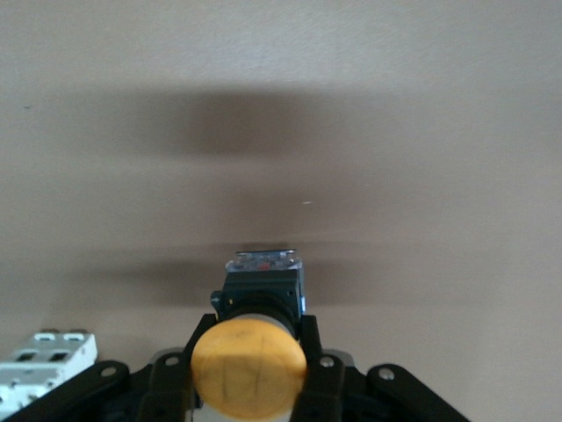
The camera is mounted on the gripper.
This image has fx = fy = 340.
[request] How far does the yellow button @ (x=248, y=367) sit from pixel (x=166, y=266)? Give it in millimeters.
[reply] 101
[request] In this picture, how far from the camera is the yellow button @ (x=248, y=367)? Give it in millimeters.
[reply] 110
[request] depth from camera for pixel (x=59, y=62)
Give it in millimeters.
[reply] 156
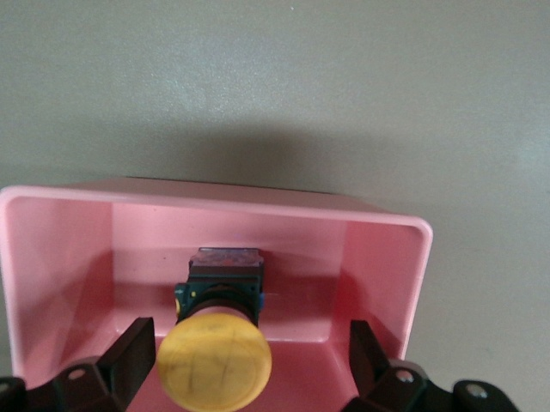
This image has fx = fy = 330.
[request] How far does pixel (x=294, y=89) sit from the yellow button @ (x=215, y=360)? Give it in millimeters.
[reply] 129
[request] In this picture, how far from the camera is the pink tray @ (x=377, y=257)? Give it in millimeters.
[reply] 153
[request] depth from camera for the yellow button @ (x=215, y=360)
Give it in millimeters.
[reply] 109
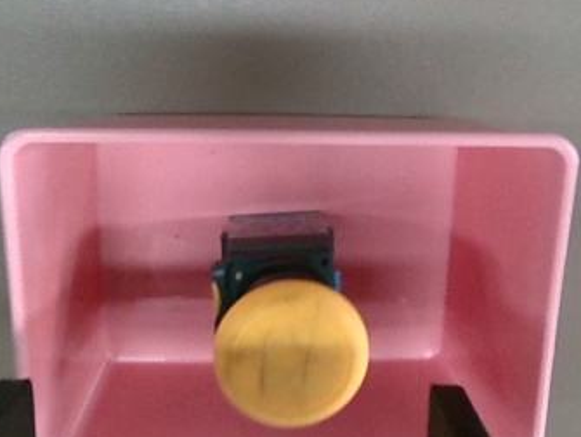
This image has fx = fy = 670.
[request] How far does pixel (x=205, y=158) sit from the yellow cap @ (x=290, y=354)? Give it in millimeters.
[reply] 88
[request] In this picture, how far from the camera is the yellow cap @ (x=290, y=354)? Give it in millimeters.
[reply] 168
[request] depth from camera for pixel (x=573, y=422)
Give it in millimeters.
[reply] 279
